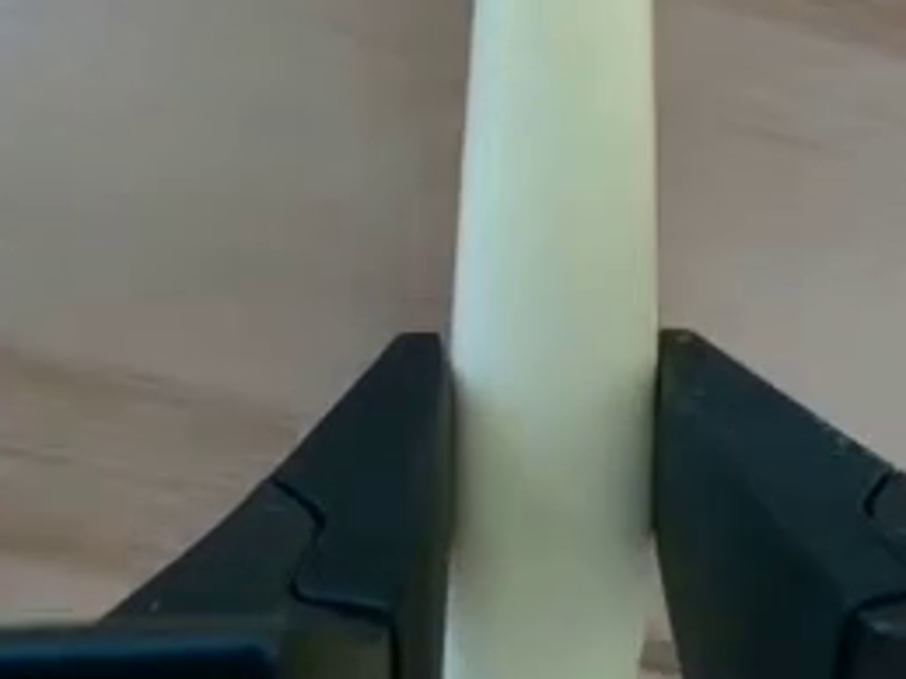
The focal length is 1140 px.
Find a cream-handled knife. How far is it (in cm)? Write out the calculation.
Location: (550, 176)
Edge pixels: (463, 171), (655, 171)
Size in pixels = 655 - 463 = 192 px
True size: about 1.6 cm
Distance = focal length * true size / size in pixels = 1140 * 1.6 / 192 = 9.5 cm
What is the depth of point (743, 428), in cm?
8.5
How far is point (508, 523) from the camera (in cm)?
9.5
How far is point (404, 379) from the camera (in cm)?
9.4
